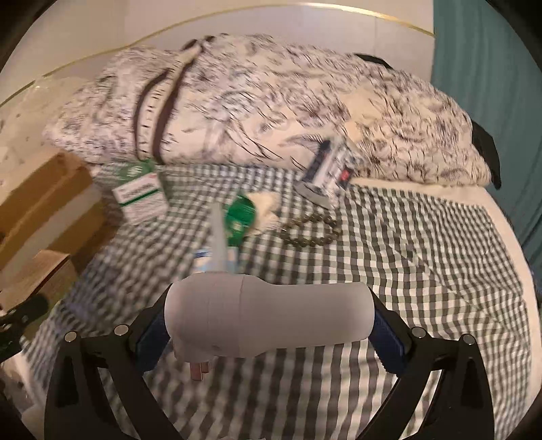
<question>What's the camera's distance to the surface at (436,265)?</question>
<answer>23.4 cm</answer>
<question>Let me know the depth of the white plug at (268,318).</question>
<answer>8.2 cm</answer>
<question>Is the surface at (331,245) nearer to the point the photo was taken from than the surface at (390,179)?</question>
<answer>yes</answer>
